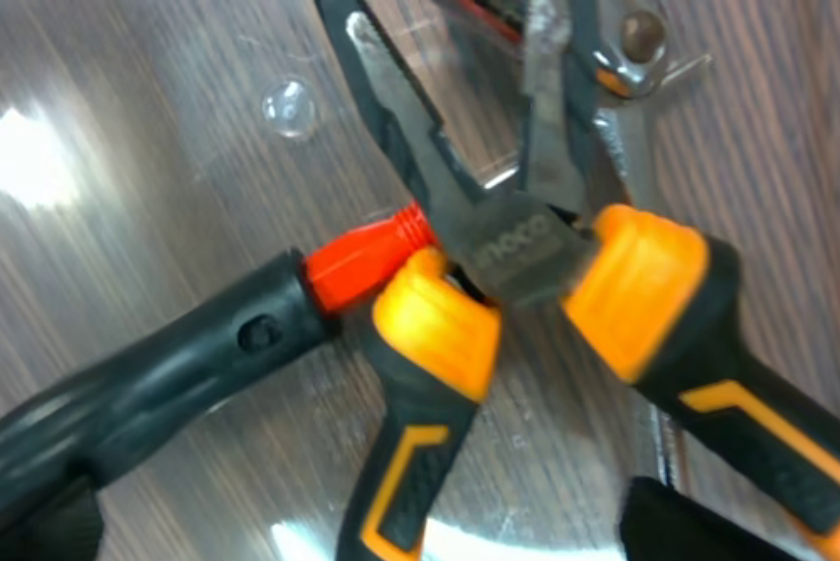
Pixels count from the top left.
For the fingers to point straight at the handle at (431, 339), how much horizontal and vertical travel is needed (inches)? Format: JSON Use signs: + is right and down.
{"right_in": 0.4, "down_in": -1.2}

